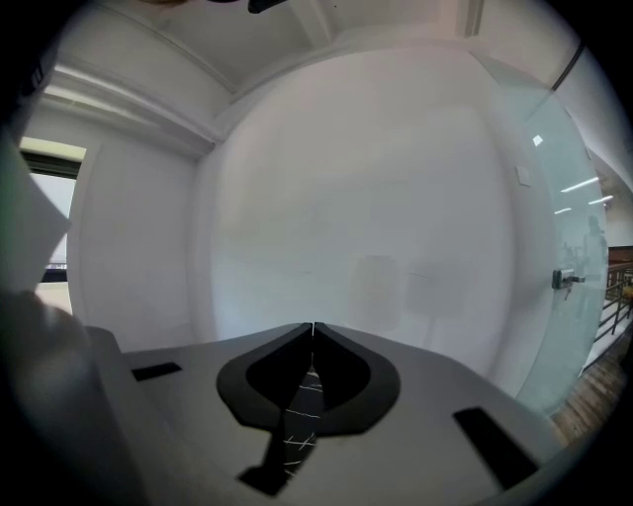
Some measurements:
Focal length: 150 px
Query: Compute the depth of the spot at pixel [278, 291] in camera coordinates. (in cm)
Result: 71.0 cm.
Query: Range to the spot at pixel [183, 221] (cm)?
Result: 114.6 cm.
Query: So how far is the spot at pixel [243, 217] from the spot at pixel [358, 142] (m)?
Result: 0.723 m.
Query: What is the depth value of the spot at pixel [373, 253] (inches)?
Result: 21.4 in.
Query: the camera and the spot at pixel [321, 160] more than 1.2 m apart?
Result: No.
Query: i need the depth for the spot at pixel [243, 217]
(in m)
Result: 0.818 m.
